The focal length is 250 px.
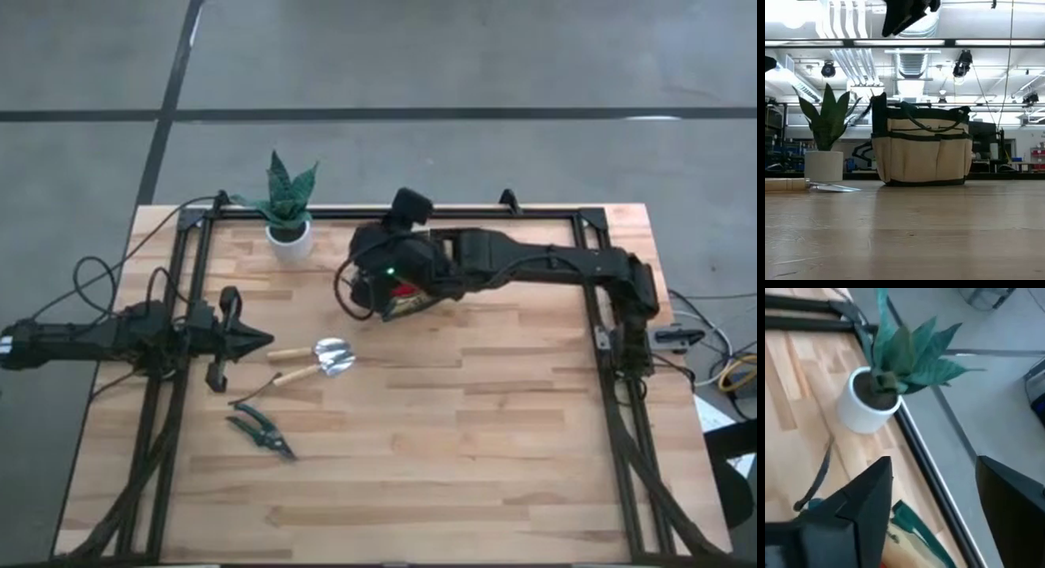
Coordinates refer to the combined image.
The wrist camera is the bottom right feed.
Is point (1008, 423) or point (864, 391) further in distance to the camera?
point (1008, 423)

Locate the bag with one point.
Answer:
(910, 543)

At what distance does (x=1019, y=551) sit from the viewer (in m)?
0.072

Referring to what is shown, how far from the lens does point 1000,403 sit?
232.9 cm

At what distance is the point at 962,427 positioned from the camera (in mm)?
1916

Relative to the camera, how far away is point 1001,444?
2.057m

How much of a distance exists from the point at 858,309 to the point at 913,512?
0.498m

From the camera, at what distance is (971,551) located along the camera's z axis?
44.1 centimetres

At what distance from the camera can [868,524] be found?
6.7 cm

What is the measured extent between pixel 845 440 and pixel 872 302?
201.5cm

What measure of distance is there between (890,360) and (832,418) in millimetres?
162

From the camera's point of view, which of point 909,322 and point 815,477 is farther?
point 909,322

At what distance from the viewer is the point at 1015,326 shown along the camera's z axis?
334.6 cm

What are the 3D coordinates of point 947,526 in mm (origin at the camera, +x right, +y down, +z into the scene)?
(77, 179, 453)

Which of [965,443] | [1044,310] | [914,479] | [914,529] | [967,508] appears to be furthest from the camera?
[1044,310]

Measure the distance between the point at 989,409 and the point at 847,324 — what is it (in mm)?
1868

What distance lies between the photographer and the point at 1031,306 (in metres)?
4.067

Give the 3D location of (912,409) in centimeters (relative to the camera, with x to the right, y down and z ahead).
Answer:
(5.3, -13.1, 174.8)
